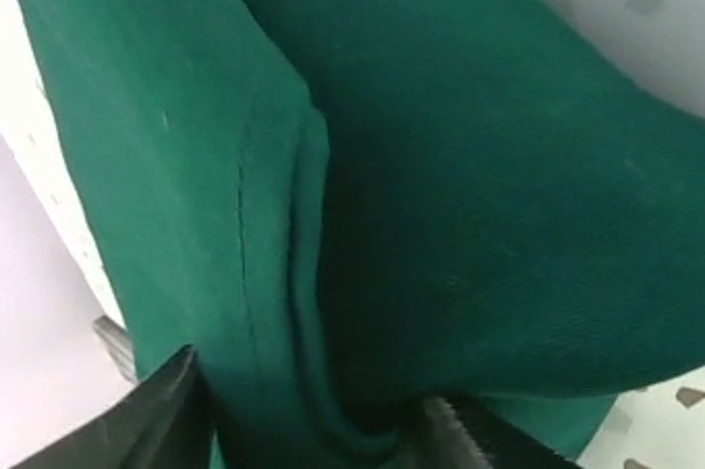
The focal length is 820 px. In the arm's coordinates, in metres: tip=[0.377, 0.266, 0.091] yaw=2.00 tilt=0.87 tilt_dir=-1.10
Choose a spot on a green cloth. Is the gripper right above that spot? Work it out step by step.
Green cloth: at (368, 181)
Spot straight below the gripper: (574, 161)
Gap right in the picture: about -0.008 m
Gap up in the picture: about 0.027 m (measured in the arm's xy plane; from this camera angle, the point appears below the landing spot)
Picture right, in the arm's axes = (cos(yaw), sin(yaw)) = (cos(2.00), sin(2.00)) = (-0.416, 0.909)
Picture up, in the arm's axes = (-sin(yaw), cos(yaw)) = (-0.909, -0.416)
Move = gap right * picture right + gap up * picture up = -0.008 * (-0.416, 0.909) + 0.027 * (-0.909, -0.416) = (-0.021, -0.019) m
Target = tip + move = (0.377, 0.266) + (-0.021, -0.019) = (0.356, 0.247) m
Length of the move = sqrt((-0.021)^2 + (-0.019)^2) = 0.028 m
Lined up (within 0.02 m)? 0.028 >= 0.02, so no
